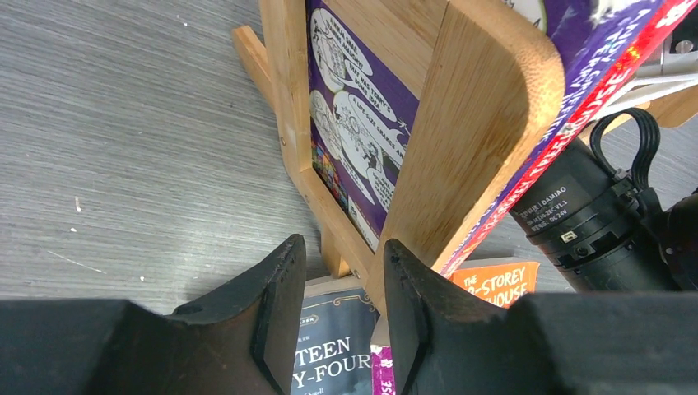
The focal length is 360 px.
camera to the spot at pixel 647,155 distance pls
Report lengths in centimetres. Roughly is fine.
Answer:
I'd estimate 20 cm.
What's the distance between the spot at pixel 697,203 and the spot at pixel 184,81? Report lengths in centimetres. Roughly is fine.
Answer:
About 30 cm, straight-line.
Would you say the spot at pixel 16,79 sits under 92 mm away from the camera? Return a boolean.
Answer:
false
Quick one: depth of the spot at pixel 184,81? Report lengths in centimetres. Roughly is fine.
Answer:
It's about 25 cm away.
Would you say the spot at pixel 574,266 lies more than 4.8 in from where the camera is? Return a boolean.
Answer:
true
